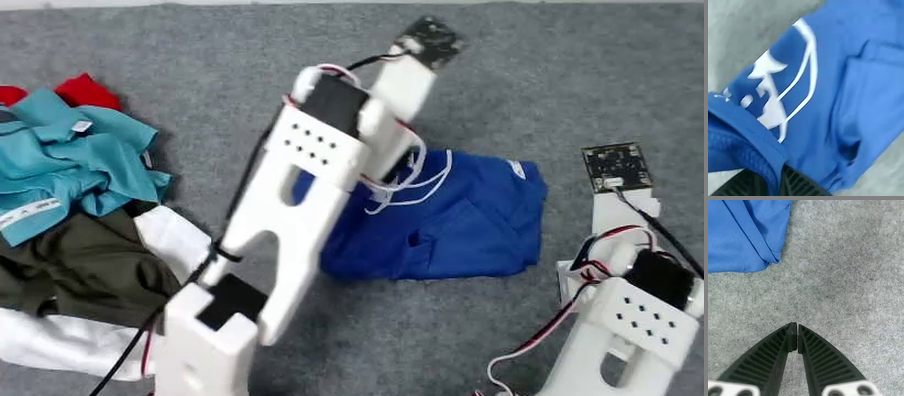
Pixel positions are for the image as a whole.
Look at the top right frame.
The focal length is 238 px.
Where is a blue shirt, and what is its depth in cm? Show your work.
Pixel: (870, 90)
Edge pixels: (777, 41), (857, 179)
Apparent size = sqrt((857 - 777)^2 + (179 - 41)^2) = 160 px
True size ≈ 14.8 cm
Depth = focal length * true size / apparent size = 238 * 14.8 / 160 = 22.0 cm
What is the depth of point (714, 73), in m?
0.24
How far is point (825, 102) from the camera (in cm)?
22.2
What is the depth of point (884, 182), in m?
0.24
